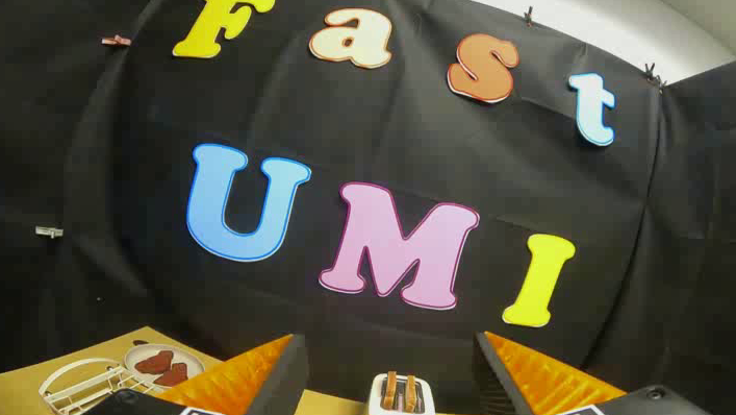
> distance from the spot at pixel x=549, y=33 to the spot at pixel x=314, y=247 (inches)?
about 43.0 in
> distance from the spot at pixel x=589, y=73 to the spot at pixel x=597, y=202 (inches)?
about 20.4 in
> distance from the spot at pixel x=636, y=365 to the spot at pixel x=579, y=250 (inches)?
about 22.0 in
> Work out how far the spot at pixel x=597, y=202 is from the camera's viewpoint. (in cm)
about 85.9 cm
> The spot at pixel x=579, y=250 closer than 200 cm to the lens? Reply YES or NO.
YES
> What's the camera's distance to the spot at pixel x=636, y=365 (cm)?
about 75.5 cm
